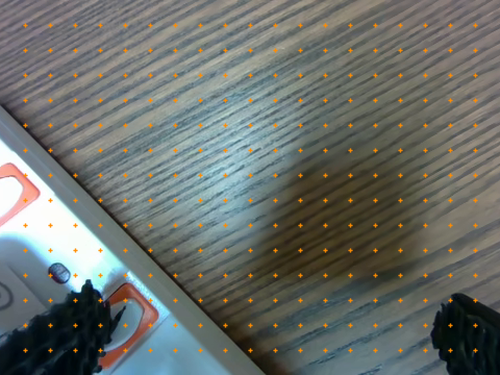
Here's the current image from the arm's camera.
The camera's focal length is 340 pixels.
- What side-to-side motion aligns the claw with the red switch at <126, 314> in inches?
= 1.8 left
